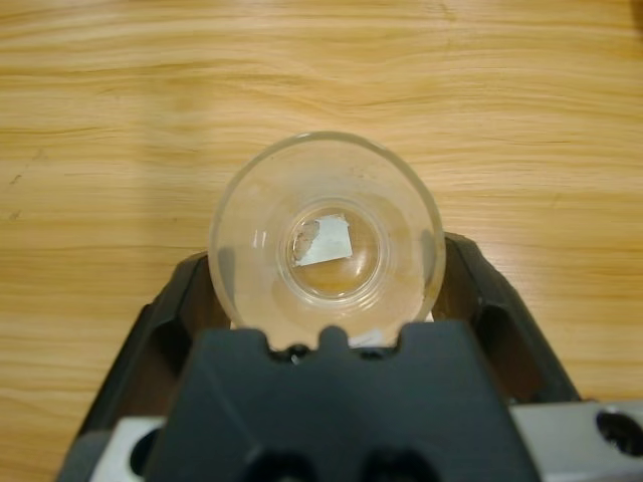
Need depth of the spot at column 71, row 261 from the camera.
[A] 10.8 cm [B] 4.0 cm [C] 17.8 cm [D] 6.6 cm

[C]

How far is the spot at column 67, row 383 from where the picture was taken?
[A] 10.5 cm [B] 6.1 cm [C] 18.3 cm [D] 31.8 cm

[C]

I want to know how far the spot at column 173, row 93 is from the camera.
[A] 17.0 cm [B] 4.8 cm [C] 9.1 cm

[A]

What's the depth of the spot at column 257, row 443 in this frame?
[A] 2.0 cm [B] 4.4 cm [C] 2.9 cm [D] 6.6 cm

[B]

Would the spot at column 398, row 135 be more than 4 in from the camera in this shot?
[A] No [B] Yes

[B]

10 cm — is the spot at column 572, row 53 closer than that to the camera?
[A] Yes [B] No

[B]

